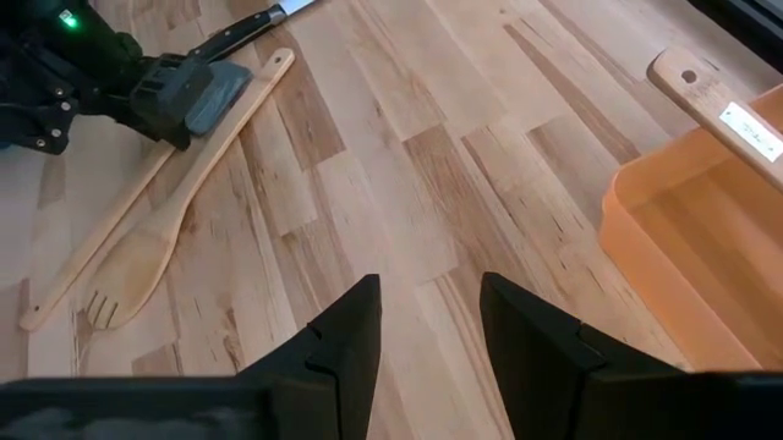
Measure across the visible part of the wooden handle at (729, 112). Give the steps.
Physical span ~ 2.1 cm
Edge pixels: (712, 132), (740, 100)
Apparent span = sqrt((740 - 712)**2 + (132 - 100)**2) = 43 px
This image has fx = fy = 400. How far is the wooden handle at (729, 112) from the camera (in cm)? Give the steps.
Depth = focal length * physical span / apparent span = 400 * 2.1 / 43 = 19.5 cm
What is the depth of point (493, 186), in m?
0.304
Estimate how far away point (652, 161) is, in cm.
23.1
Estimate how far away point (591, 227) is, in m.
0.277
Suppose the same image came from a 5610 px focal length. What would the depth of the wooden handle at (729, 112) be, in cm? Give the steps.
Depth = focal length * physical span / apparent span = 5610 * 2.1 / 43 = 274.0 cm
